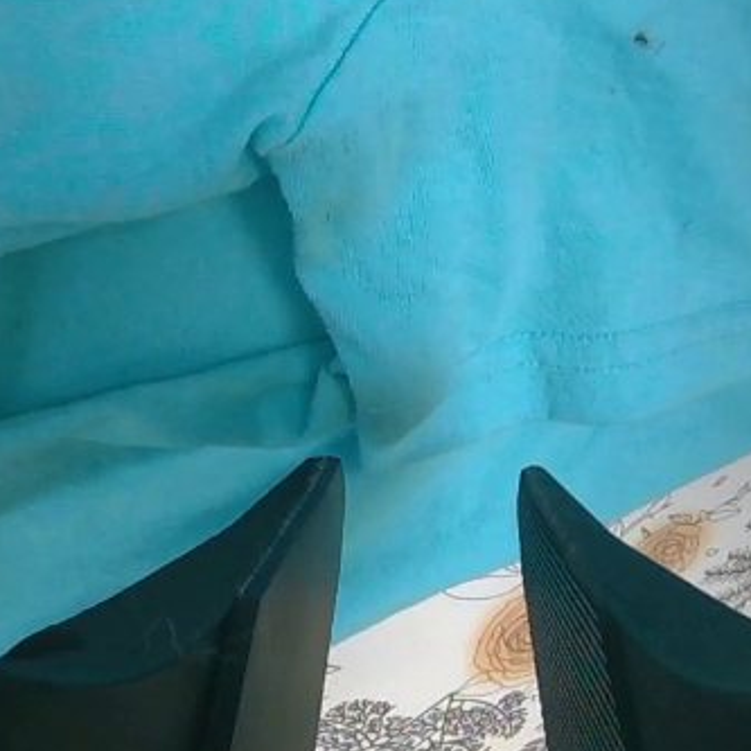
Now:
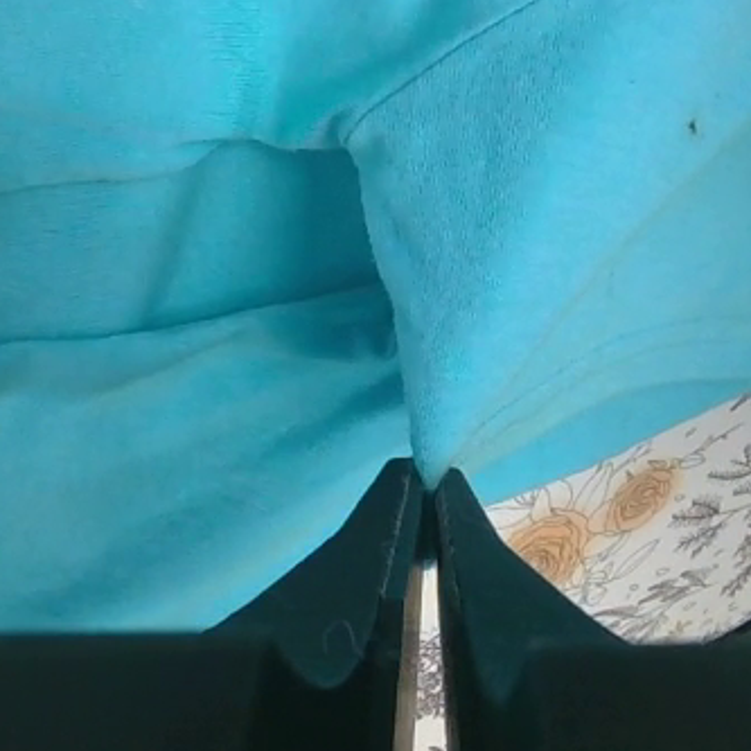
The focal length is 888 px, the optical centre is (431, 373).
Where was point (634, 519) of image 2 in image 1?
hidden
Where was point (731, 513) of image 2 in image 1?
out of view
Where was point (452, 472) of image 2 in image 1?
on the gripper
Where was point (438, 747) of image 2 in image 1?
on the gripper
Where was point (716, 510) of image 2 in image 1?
out of view
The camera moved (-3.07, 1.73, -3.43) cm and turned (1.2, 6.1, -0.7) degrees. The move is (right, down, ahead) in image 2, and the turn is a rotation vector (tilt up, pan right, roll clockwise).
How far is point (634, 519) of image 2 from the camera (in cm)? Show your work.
Same point in image 1: hidden, so can't triangulate
Depth ≈ 29.6 cm
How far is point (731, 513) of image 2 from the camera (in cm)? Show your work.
Same point in image 1: out of view, so can't triangulate
Depth ≈ 32.8 cm
